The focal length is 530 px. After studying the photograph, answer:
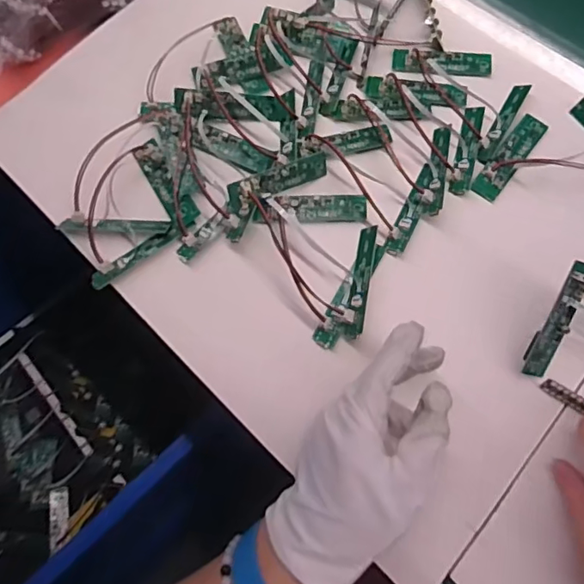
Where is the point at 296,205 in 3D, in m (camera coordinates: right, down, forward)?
(0.005, -0.070, 0.406)

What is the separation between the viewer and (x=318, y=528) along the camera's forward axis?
0.31 m

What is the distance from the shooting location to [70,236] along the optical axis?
16.81 inches

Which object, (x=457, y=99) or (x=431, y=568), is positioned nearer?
(x=431, y=568)

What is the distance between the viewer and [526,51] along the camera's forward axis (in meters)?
0.43

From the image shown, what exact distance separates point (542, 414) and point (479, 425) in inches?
1.67

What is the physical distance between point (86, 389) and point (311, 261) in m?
0.58

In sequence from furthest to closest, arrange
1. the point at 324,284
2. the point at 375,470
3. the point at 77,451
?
the point at 77,451
the point at 324,284
the point at 375,470

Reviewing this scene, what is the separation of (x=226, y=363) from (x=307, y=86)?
237 mm

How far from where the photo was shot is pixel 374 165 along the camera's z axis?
415 millimetres

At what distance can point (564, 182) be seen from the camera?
1.307 feet

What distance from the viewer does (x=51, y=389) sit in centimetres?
86.3

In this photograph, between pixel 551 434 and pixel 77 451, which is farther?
pixel 77 451

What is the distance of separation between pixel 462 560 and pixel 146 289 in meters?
0.27

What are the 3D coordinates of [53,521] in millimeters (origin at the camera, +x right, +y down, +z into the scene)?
(-309, 293, 806)

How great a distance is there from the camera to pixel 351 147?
0.42 metres

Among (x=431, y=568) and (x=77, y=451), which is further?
(x=77, y=451)

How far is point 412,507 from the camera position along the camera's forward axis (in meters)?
0.30

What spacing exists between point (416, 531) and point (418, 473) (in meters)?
0.07

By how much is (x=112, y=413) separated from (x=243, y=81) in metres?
0.57

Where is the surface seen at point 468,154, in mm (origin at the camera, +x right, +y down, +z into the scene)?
(144, -113, 404)

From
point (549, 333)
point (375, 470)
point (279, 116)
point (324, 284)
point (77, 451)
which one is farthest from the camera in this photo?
point (77, 451)

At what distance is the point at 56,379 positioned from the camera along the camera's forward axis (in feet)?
2.85
